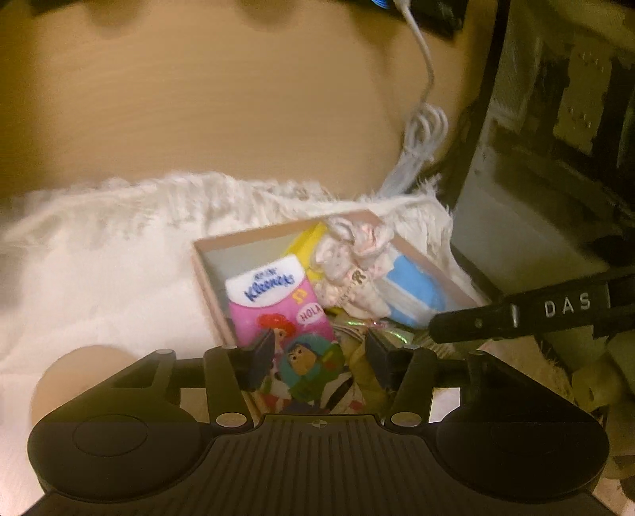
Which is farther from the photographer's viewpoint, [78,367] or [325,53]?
[325,53]

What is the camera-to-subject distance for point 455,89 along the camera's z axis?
30.6 cm

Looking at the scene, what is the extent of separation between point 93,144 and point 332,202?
0.918ft

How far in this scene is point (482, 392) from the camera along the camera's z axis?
0.209ft

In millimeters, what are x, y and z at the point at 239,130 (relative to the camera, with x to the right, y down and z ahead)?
(-87, -137, 283)

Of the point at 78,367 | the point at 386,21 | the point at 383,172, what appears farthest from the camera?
the point at 383,172

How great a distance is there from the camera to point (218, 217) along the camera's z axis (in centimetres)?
27.9

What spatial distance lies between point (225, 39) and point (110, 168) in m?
0.165

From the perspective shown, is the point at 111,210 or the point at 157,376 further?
the point at 111,210

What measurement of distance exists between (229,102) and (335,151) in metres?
0.132

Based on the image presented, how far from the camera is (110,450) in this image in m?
0.039

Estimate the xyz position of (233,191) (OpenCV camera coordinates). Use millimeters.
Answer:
(-88, -70, 285)

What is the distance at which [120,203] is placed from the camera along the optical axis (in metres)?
0.214

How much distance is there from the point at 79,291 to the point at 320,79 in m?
0.313

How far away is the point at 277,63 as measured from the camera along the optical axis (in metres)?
0.245

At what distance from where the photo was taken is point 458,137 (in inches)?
13.77

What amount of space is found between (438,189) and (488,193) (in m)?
0.073

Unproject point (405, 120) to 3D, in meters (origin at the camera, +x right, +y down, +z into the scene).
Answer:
(0.102, -0.169, 0.320)

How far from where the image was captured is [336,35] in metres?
0.239

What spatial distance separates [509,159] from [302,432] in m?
0.402

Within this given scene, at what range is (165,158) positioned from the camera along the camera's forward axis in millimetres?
266

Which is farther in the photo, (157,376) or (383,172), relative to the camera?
(383,172)

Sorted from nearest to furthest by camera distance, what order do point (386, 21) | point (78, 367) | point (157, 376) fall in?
1. point (157, 376)
2. point (78, 367)
3. point (386, 21)
